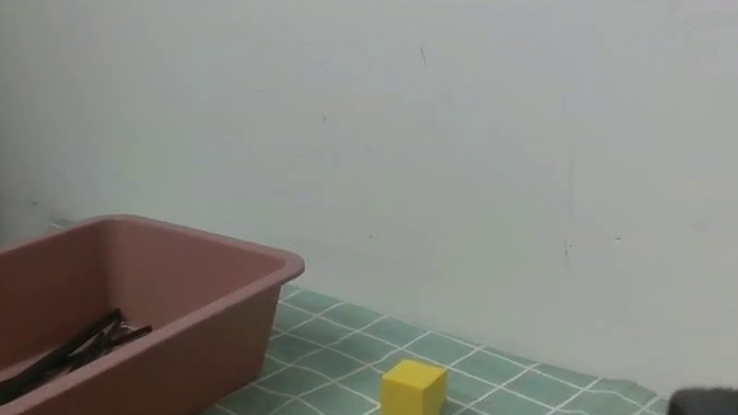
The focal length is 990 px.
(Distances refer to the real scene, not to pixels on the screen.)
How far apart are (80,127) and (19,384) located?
1.353 ft

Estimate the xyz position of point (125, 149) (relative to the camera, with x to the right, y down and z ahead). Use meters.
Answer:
(-0.247, -0.059, 0.998)

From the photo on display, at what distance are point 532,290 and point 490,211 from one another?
65 mm

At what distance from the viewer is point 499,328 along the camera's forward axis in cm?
76.1

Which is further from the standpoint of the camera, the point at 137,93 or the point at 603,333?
the point at 137,93

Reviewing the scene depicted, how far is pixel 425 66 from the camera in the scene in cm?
73.3

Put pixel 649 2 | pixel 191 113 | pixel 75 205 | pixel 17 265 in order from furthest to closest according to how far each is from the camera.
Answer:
pixel 75 205
pixel 191 113
pixel 17 265
pixel 649 2

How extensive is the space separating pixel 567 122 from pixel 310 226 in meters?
0.270

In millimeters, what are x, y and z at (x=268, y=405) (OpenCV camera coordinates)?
(-69, 136, 678)

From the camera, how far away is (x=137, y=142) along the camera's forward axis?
3.220ft

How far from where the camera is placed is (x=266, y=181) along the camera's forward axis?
880 mm

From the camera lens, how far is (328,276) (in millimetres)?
862

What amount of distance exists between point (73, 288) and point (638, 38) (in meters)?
0.456

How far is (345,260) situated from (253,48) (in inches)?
7.73

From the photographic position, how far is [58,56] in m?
1.028

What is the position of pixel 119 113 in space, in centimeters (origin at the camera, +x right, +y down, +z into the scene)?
(-25.1, -9.5, 99.0)

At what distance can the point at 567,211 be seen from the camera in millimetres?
696

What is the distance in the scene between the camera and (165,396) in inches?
24.42

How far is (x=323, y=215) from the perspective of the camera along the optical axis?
84.6 centimetres

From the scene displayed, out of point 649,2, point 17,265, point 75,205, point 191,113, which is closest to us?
point 649,2

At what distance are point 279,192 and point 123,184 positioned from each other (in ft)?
0.744

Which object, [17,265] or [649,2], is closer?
[649,2]

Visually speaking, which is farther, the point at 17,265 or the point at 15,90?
the point at 15,90
